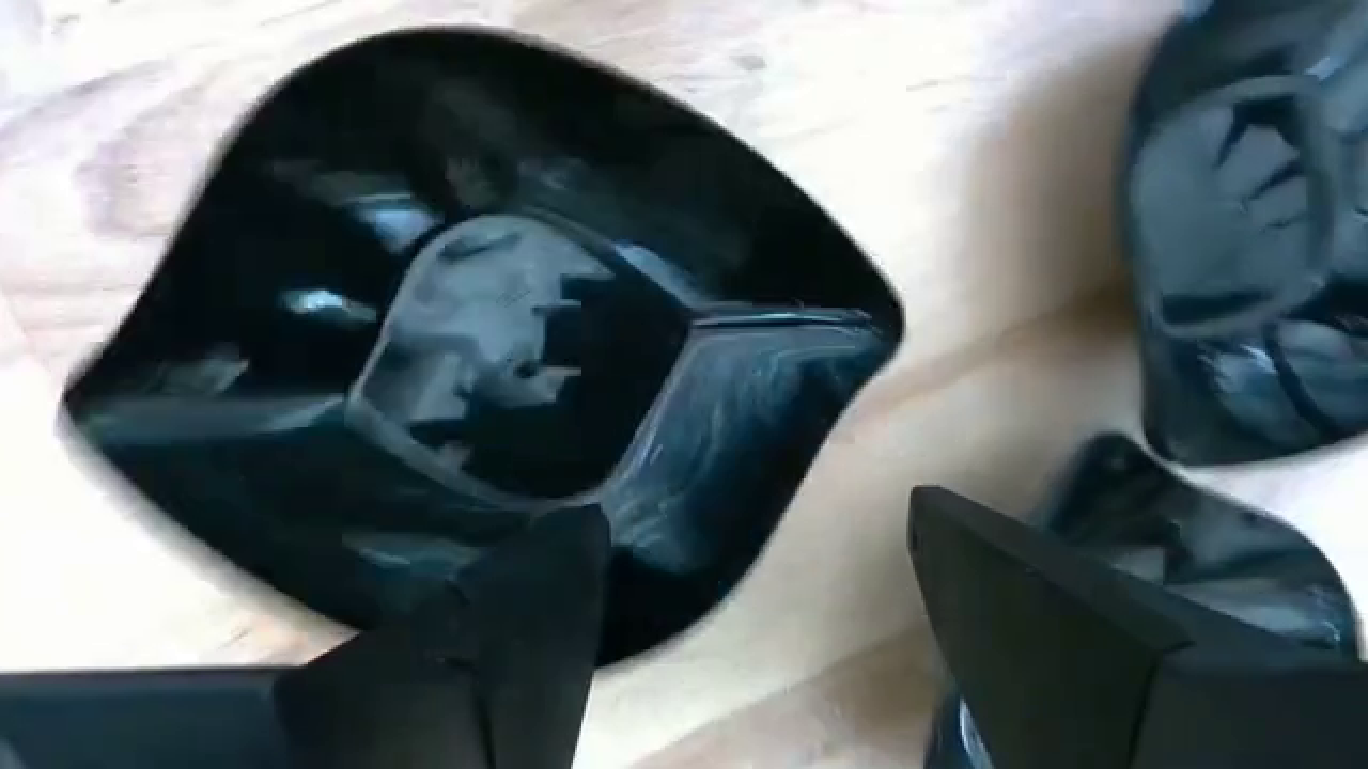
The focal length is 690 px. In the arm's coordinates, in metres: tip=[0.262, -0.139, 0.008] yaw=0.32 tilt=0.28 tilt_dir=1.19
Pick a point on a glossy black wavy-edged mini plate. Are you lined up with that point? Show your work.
Glossy black wavy-edged mini plate: at (505, 310)
Going straight down, the gripper lands at: (718, 472)
Offset right in the image ≈ -0.039 m
Offset up in the image ≈ 0.032 m
Image right, in the arm's axes = (cos(yaw), sin(yaw)) = (cos(0.32), sin(0.32)) = (0.949, 0.315)
Image up, in the arm's axes = (-sin(yaw), cos(yaw)) = (-0.315, 0.949)
Move = offset right × image right + offset up × image up = -0.039 × (0.949, 0.315) + 0.032 × (-0.315, 0.949) = (-0.047, 0.018) m
New position = tip + move = (0.262, -0.139) + (-0.047, 0.018) = (0.215, -0.121) m
Length of the move = √((-0.047)² + 0.018²) = 0.050 m
Lined up (within 0.02 m)? 0.050 ≥ 0.02, so no
